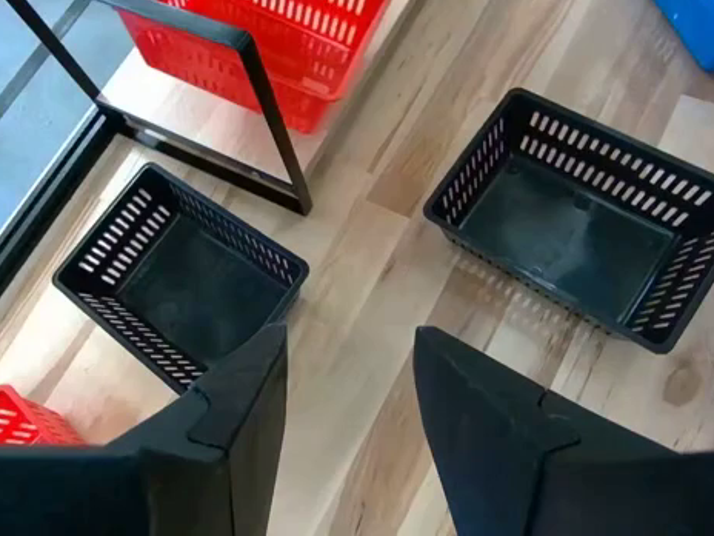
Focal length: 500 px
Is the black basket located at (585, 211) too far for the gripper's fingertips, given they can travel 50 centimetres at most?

nope

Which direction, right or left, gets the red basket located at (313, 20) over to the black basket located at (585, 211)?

right

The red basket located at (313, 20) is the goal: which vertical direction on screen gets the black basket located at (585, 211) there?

up

